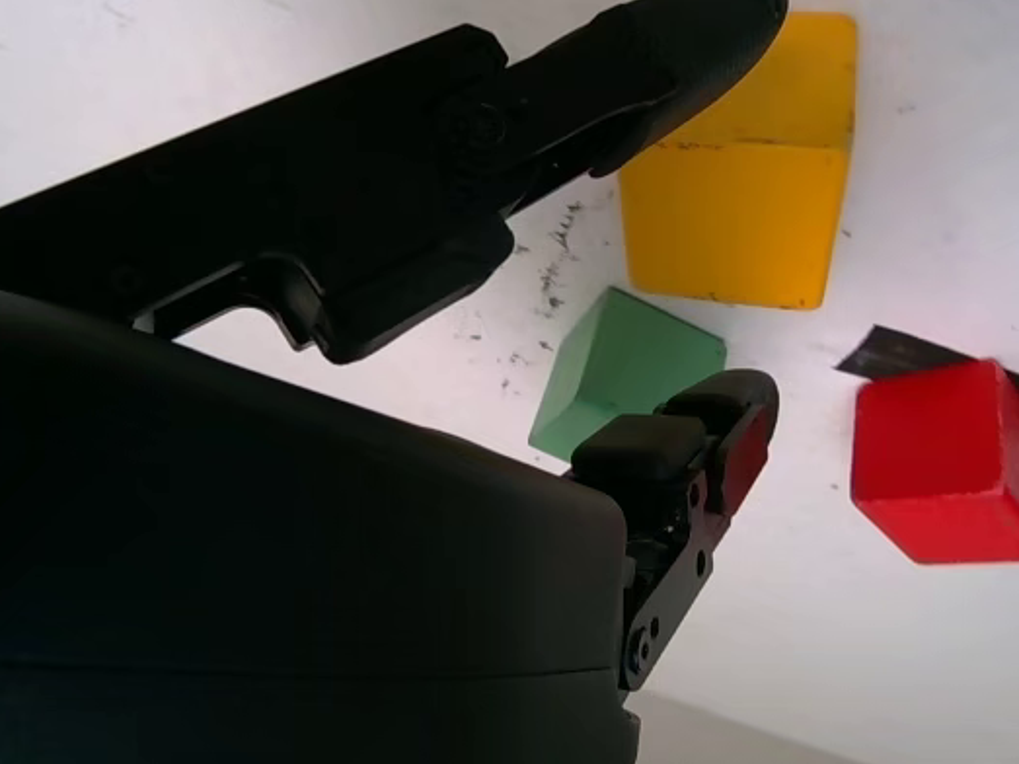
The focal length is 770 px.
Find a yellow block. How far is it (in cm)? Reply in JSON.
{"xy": [731, 205], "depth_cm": 15.3}
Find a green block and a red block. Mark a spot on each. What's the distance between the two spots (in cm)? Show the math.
Green block: at (628, 357), depth ≈ 25.3 cm
Red block: at (953, 478), depth ≈ 22.8 cm
Gap across the image ≈ 10.1 cm
Depth gap = 25.3 − 22.8 = 2.5 cm
Straight-line distance = √(gap across the image² + depth gap²) = √(10.1² + 2.5²) = 10.4 cm
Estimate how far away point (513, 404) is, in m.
0.35
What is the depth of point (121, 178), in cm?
7.3
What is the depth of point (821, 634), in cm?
48.9
